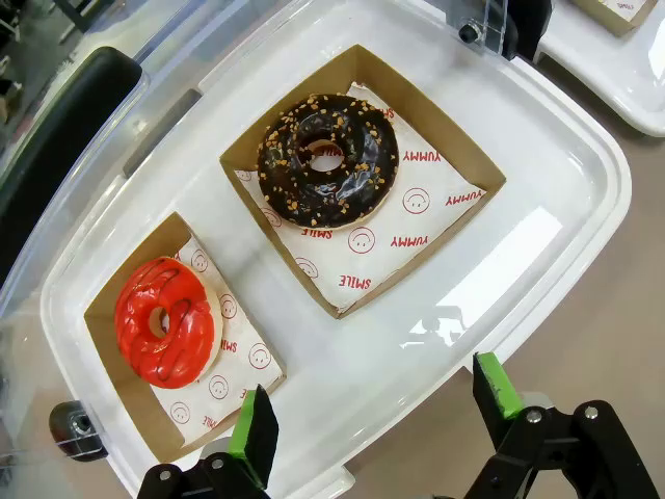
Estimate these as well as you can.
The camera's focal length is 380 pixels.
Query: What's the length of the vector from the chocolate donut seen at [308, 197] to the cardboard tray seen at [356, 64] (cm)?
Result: Roughly 10.7 cm in a straight line.
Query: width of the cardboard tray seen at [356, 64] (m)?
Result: I'd put it at 0.139 m.
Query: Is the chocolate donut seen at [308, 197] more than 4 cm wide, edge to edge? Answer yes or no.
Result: Yes
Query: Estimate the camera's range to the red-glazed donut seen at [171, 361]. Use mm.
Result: I'd say 239 mm.
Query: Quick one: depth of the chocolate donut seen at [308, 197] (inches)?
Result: I'd estimate 8.9 in.
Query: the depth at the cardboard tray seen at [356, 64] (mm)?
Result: Roughly 246 mm.
